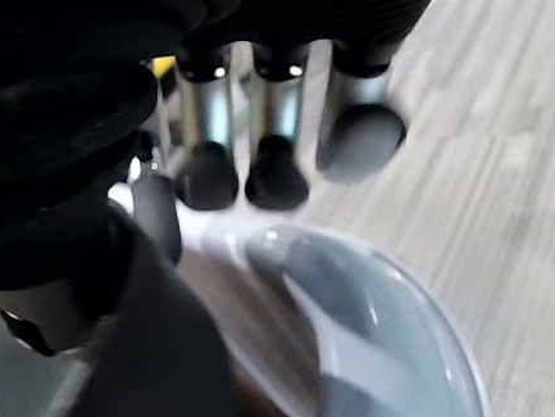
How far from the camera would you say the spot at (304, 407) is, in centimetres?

About 12.1 cm.

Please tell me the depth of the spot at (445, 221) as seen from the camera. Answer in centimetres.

The spot at (445, 221) sits about 73.5 cm away.

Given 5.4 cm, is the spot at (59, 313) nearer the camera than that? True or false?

False.

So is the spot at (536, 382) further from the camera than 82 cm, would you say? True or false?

False.

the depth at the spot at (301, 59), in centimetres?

That's 12.2 cm.

